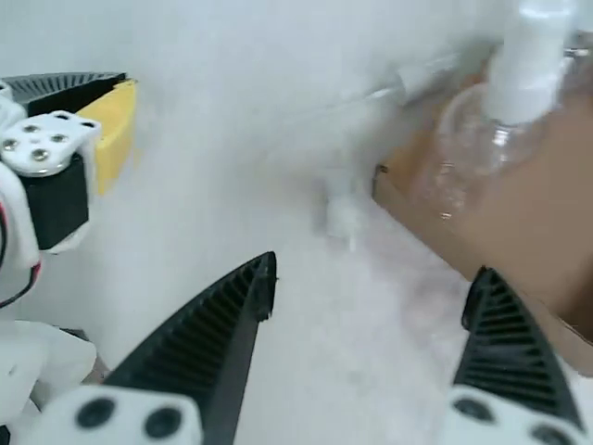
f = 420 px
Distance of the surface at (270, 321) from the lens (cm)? ~24.5 cm.
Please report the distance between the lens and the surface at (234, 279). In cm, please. ~12.3 cm.
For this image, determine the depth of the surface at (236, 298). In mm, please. ~116 mm.
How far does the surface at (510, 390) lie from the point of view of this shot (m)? ~0.079 m.
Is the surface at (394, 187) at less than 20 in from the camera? Yep.
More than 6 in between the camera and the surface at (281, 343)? Yep.
